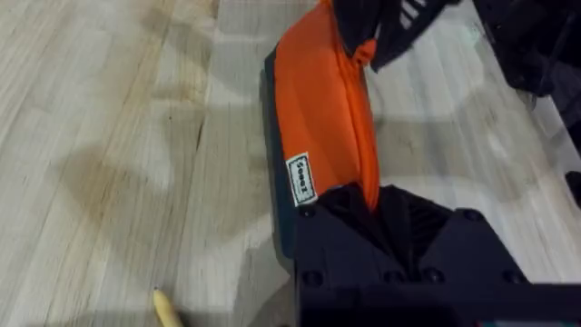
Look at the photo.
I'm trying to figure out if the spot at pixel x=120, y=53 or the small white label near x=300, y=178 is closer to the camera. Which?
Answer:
small white label near x=300, y=178
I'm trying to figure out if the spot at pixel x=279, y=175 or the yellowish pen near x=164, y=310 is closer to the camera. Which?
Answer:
yellowish pen near x=164, y=310
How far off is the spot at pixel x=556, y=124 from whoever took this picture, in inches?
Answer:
16.7
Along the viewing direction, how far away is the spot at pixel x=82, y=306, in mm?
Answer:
209
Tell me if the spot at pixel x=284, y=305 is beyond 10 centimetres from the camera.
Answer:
Yep.
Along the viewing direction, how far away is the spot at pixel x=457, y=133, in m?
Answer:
0.370
